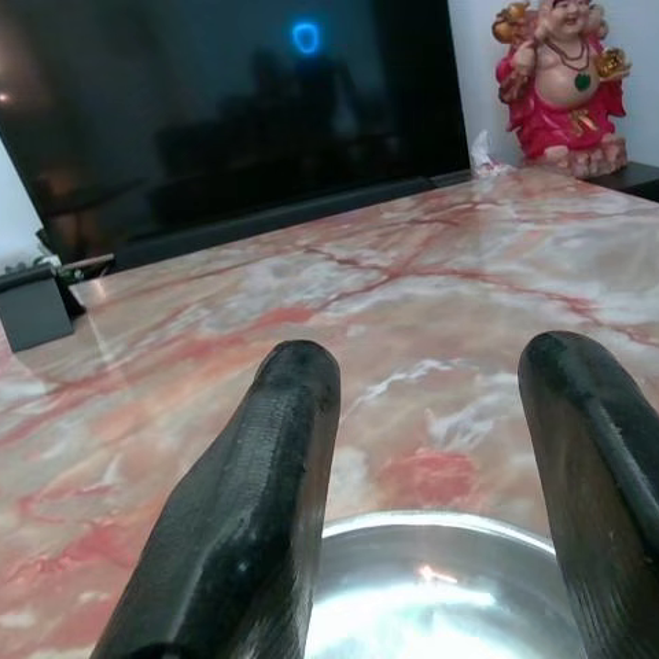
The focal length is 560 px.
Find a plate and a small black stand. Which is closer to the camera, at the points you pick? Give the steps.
Plate: pixel (413, 584), depth ~ 20.9 cm
Small black stand: pixel (39, 309), depth ~ 60.2 cm
Depths: 20.9 < 60.2
Closer: plate
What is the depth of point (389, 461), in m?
0.30
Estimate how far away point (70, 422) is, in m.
0.42
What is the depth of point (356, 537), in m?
0.22
